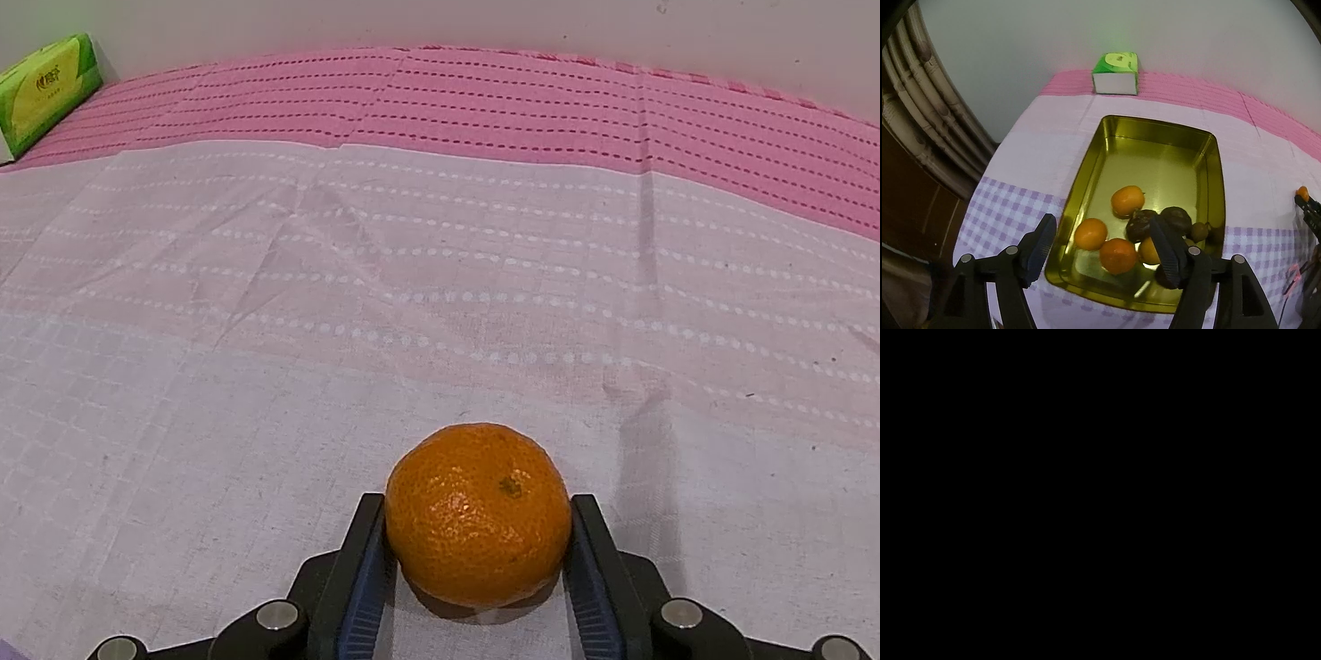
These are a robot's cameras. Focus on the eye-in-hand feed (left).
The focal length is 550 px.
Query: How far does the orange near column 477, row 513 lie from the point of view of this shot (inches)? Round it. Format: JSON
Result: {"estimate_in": 4}
